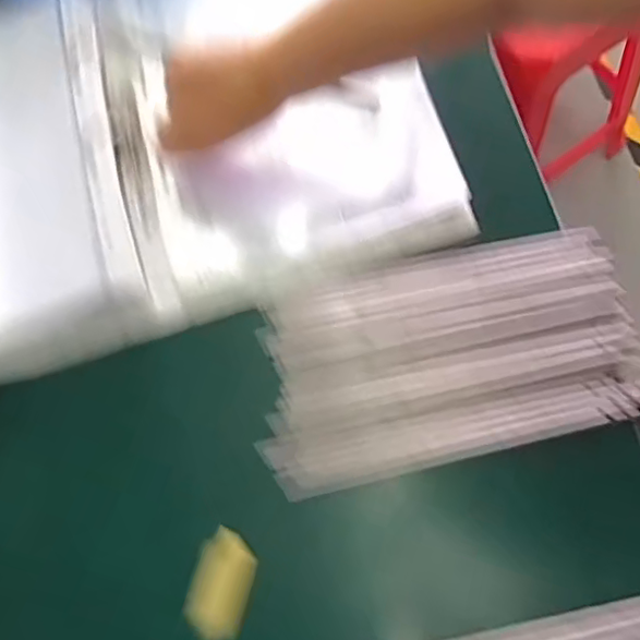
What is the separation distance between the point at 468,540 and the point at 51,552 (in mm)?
726

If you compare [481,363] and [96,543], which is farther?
[96,543]

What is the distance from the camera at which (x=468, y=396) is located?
1.547 feet

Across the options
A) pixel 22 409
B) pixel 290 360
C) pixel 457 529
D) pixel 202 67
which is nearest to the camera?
pixel 202 67

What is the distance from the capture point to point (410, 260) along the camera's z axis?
504 mm

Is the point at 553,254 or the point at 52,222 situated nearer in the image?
the point at 553,254

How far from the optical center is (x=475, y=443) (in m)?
0.462

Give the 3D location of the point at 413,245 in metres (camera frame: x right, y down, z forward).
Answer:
(0.074, -0.058, 0.511)

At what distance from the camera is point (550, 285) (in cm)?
48.1

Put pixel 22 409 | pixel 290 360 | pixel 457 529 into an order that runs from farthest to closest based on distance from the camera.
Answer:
pixel 457 529 → pixel 22 409 → pixel 290 360

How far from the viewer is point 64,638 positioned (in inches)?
19.52

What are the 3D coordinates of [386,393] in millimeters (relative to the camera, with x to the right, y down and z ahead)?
(49, 52, 481)

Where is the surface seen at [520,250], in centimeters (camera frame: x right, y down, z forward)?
(15.3, -5.3, 49.4)

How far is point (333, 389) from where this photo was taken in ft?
1.600

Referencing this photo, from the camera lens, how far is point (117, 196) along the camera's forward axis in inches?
20.82

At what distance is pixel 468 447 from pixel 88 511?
0.297 m

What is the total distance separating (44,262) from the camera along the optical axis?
550mm

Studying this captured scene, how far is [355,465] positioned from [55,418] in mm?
252

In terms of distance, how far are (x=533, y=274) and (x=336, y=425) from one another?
0.184m

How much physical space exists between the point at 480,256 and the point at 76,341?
1.013ft

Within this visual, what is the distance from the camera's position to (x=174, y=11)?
595 millimetres

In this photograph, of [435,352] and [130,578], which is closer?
[435,352]

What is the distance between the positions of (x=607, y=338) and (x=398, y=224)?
175mm
